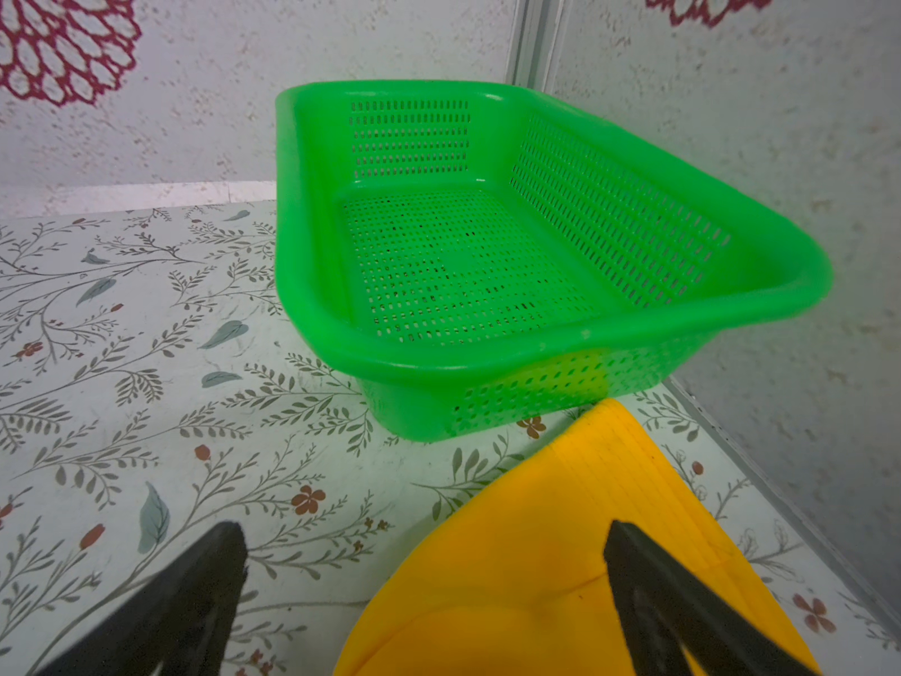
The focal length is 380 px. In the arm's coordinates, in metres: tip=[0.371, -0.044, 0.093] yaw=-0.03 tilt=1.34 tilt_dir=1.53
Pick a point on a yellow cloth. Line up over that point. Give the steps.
Yellow cloth: at (564, 556)
Spot straight below the gripper: (423, 622)
Error right in the image ~ 0.059 m
Error up in the image ~ 0.025 m
Image right, in the arm's axes = (cos(yaw), sin(yaw)) = (cos(-0.03), sin(-0.03)) = (1.000, -0.030)
Image up, in the arm's axes = (-sin(yaw), cos(yaw)) = (0.030, 1.000)
Move = error right * image right + error up * image up = 0.059 * (1.000, -0.030) + 0.025 * (0.030, 1.000) = (0.060, 0.023) m
Target = tip + move = (0.371, -0.044) + (0.060, 0.023) = (0.431, -0.021) m
Length of the move = sqrt(0.060**2 + 0.023**2) = 0.064 m
Lined up already (within 0.02 m)? 0.064 >= 0.02, so no
